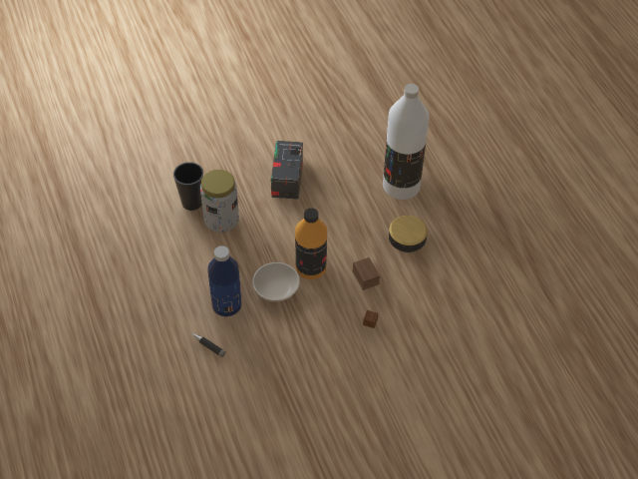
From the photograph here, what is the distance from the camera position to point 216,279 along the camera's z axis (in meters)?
2.194

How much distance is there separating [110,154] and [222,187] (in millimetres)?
385

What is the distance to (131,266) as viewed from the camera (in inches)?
93.45

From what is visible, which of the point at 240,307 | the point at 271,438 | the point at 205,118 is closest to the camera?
the point at 271,438

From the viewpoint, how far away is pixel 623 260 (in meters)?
2.396

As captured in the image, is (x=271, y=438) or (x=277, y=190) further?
(x=277, y=190)

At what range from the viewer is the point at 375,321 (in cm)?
226.4

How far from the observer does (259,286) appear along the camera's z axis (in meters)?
2.333

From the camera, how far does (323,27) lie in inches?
112.78

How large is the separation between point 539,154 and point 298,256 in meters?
0.681

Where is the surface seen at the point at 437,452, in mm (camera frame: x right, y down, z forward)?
(230, 415, 2104)

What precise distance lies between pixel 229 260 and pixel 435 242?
50.2 cm

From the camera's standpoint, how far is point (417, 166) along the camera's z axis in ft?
7.945

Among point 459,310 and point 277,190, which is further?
point 277,190

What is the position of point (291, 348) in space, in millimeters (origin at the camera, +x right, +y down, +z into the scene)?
(-57, 227, 2247)

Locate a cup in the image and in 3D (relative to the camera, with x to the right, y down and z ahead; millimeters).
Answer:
(188, 185), at (-288, -120, 2389)

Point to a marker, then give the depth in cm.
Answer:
[210,345], 223.3 cm

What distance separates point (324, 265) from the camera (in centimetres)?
234.6

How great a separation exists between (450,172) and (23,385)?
1.080m
